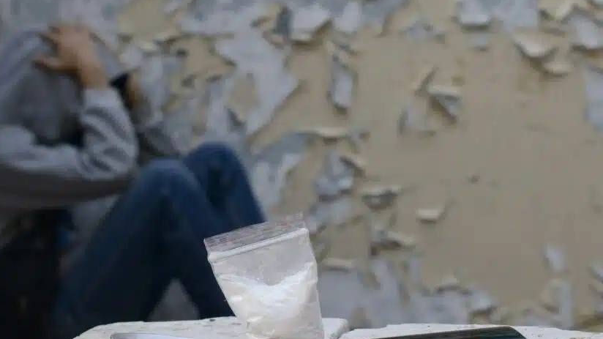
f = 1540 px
### Tell me the distance from the viewpoint to the gray hoodie. Measure in meters. Tell me briefly.
3.76 m from the camera.

### The person sitting at (79, 201) from the gray hoodie at (40, 154), distance? Measure in meters. Tell me briefly.
Somewhere around 0.16 m.

### Need depth of the person sitting from the camera. Measure in meters. Tell me briefly.
Somewhere near 3.83 m.

